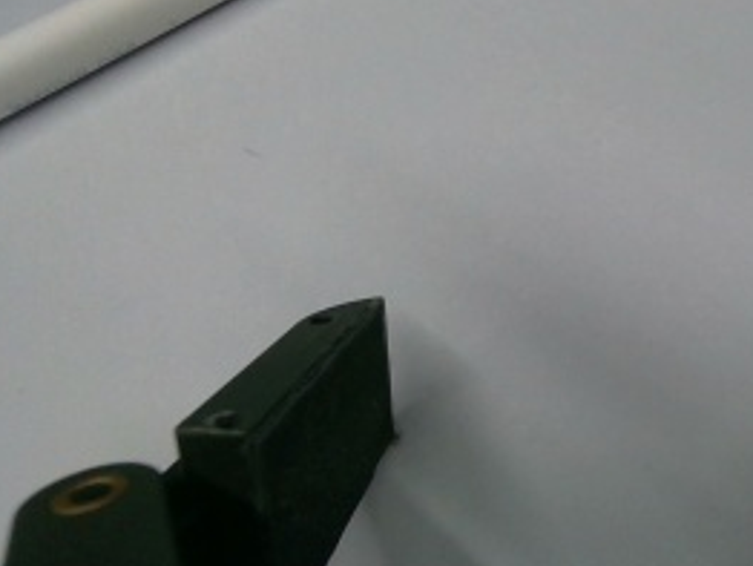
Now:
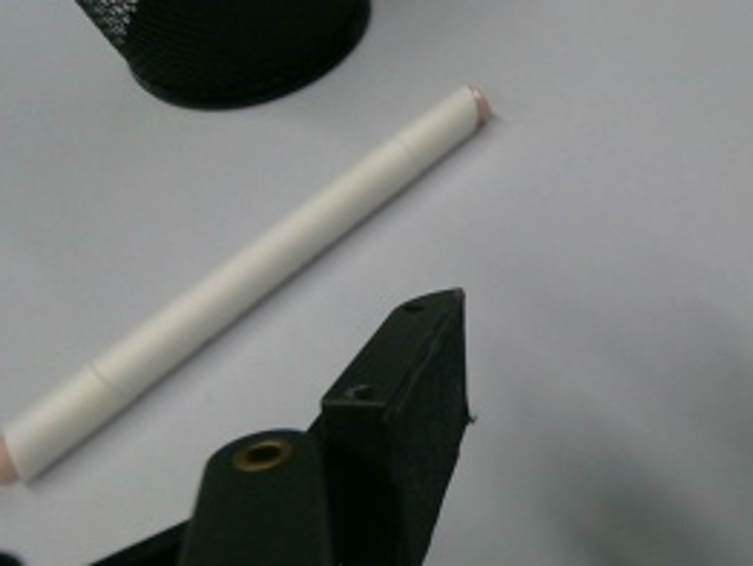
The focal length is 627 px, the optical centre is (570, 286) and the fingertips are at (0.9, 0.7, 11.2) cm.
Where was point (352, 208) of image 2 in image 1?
[166, 5]
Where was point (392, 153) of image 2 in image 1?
out of view
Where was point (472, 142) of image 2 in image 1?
out of view
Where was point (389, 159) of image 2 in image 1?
out of view
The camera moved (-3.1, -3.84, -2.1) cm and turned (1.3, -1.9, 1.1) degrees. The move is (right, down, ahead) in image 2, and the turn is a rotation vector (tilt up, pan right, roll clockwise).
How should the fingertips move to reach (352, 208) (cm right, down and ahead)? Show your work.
Match in image 1: (166, 5)
Lens distortion: small
With the camera's turn undone = (166, 5) rotated by (-1.3, 1.9, -1.1) degrees = (193, 35)
Shift in y = 35 − 208 = -173 px
Pixels from centre = 35 − 286 = -251 px
Depth = (focal length × move down − pixels from centre × move ahead) / shift = (627 × (-3.84) − (-251) × (-2.1)) / (-173) = (-2407.68 − 527.1) / (-173) = -2934.78 / (-173) = 17.0 cm
Right of the camera = (x − centre x) × depth / focal length = (352 − 570) × 17.0 / 627 = -5.9 cm
Down from the camera = (y − centre y) × depth / focal length = (208 − 286) × 17.0 / 627 = -2.1 cm
Offset = (right, down, depth) − fingertips = (-5.9, -2.1, 17.0) − (0.9, 0.7, 11.2) = (-6.8, -2.8, 5.8) cm
Between the fingers? no
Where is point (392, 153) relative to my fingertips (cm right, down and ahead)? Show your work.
Match in image 1: out of view, so can't triangulate
Estimated depth ≈ 17.3 cm
Right of the camera = (x − centre x) × depth / focal length = (392 − 570) × 17.3 / 627 = -4.9 cm
Down from the camera = (y − centre y) × depth / focal length = (153 − 286) × 17.3 / 627 = -3.7 cm
Offset = (right, down, depth) − fingertips = (-4.9, -3.7, 17.3) − (0.9, 0.7, 11.2) = (-5.8, -4.4, 6.1) cm
Between the fingers? no
